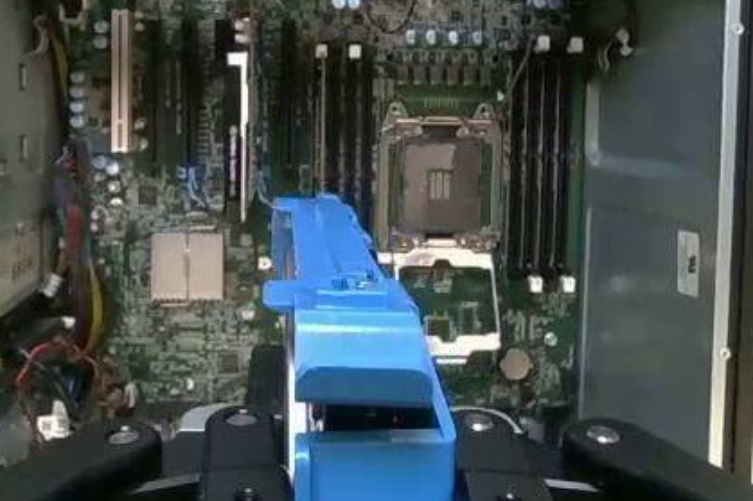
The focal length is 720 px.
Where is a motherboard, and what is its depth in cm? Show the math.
Position in the image: (403, 79)
Endpoints: (86, 178), (577, 166)
Size in pixels = √((577 − 86)² + (178 − 166)²) = 491 px
Real size ≈ 30.9 cm
Depth = focal length × real size ÷ size in pixels = 720 × 30.9 ÷ 491 = 45.3 cm
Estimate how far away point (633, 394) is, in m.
0.39
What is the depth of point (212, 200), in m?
0.45
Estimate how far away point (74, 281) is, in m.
0.38
